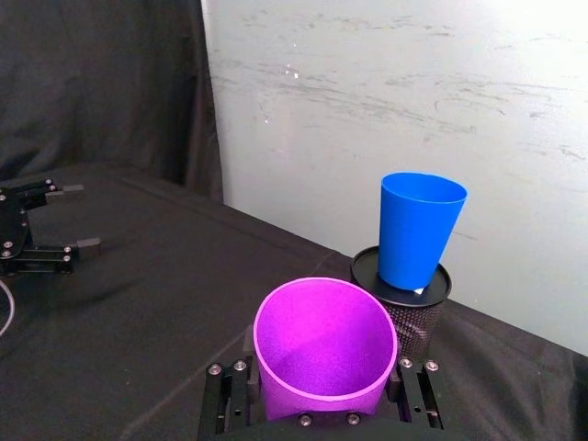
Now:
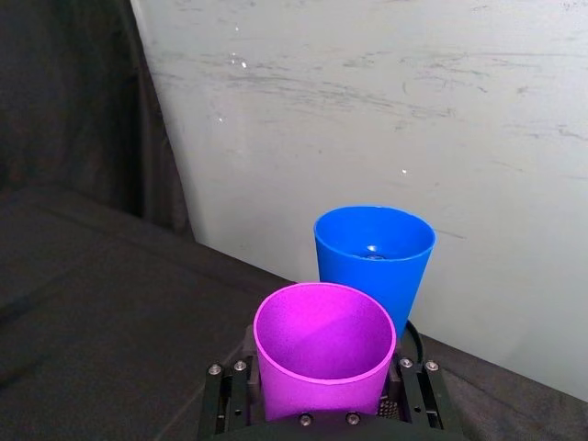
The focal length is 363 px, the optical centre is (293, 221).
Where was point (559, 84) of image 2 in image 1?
[565, 112]
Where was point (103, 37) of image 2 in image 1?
[176, 40]
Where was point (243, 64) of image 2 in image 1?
[296, 75]
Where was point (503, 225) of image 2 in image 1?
[510, 229]
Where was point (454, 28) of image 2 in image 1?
[482, 60]
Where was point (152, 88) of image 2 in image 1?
[209, 88]
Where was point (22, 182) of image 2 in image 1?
[92, 155]
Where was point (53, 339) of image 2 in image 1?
[141, 270]
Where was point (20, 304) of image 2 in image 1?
[108, 244]
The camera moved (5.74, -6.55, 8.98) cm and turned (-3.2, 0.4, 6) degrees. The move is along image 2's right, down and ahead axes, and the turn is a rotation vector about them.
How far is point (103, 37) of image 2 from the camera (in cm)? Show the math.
Same point in image 1: (176, 40)
Lens distortion: small
With the camera's turn undone = (176, 40) rotated by (3.2, -0.4, -6) degrees = (150, 27)
Parallax in x = 150 − 103 = 47 px
Pixels from centre = 150 − 293 = -143 px
Depth = (focal length × move right − pixels from centre × move ahead) ÷ parallax = (363 × 5.74 − (-143) × 8.98) ÷ 47 = (2083.62 − (-1284.14)) ÷ 47 = 3367.76 ÷ 47 = 71.7 cm
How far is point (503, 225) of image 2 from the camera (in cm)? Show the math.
Same point in image 1: (510, 229)
Lens distortion: small
With the camera's turn undone = (510, 229) rotated by (3.2, -0.4, -6) degrees = (506, 186)
Parallax in y = 186 − 225 = -39 px
Pixels from centre = 186 − 221 = -35 px
Depth = (focal length × move down − pixels from centre × move ahead) ÷ parallax = (363 × (-6.55) − (-35) × 8.98) ÷ (-39) = (-2377.65 − (-314.3)) ÷ (-39) = -2063.35 ÷ (-39) = 52.9 cm
